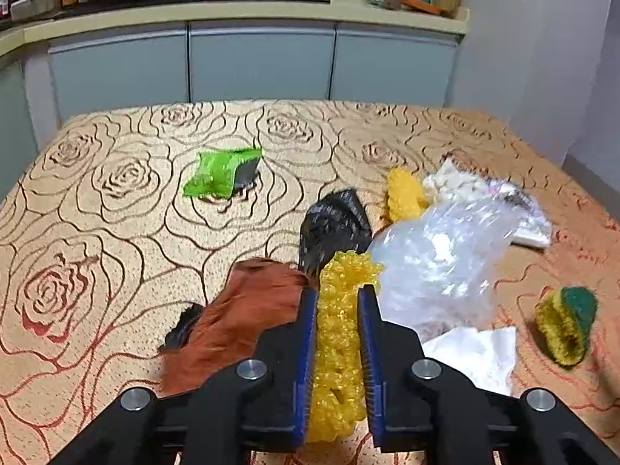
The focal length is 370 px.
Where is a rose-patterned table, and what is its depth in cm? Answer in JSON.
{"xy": [30, 230], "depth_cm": 23.9}
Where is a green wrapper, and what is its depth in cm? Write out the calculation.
Location: (220, 171)
Edges: (191, 175), (256, 171)
Apparent size = √((256 − 191)² + (175 − 171)²) = 65 px
Physical size ≈ 5.7 cm
Distance from the camera = focal length × physical size / apparent size = 370 × 5.7 / 65 = 32.4 cm
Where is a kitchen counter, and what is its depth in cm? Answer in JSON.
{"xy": [212, 14], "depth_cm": 74.8}
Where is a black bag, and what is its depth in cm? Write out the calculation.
Location: (333, 230)
Edges: (298, 248), (366, 211)
Apparent size = √((366 − 298)² + (248 − 211)²) = 77 px
Physical size ≈ 5.1 cm
Distance from the camera = focal length × physical size / apparent size = 370 × 5.1 / 77 = 24.5 cm
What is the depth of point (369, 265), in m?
0.133
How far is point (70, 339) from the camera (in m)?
0.173
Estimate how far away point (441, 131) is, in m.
0.482
